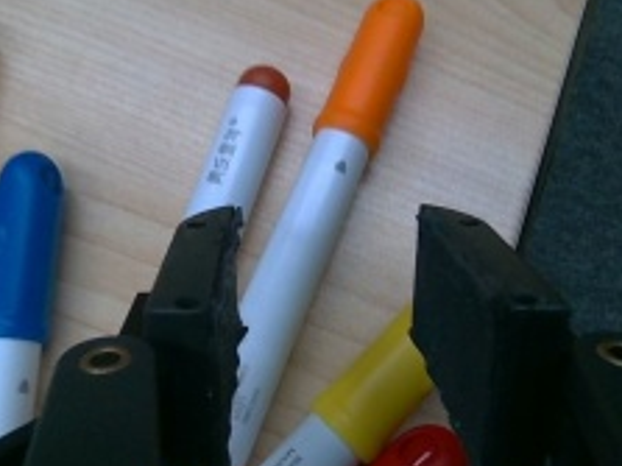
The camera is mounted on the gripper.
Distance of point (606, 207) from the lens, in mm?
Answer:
860 millimeters.
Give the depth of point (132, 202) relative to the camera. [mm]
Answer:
157 millimeters.
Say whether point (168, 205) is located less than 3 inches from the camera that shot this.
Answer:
No.
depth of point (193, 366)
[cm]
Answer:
7.0 centimeters.
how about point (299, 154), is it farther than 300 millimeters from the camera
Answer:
No.
